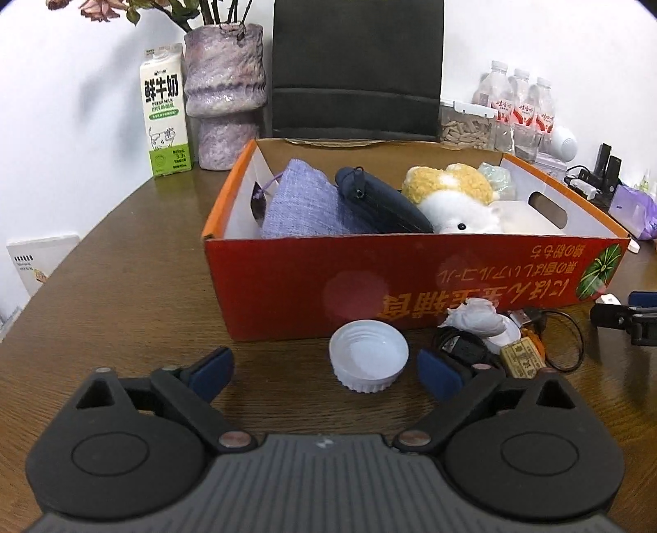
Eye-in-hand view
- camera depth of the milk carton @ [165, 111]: 40.4 cm.
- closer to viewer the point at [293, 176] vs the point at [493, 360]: The point at [493, 360].
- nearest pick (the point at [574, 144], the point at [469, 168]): The point at [469, 168].
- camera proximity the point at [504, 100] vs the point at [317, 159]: The point at [317, 159].
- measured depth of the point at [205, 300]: 21.0 cm.
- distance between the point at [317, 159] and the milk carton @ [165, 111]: 29.7 cm.
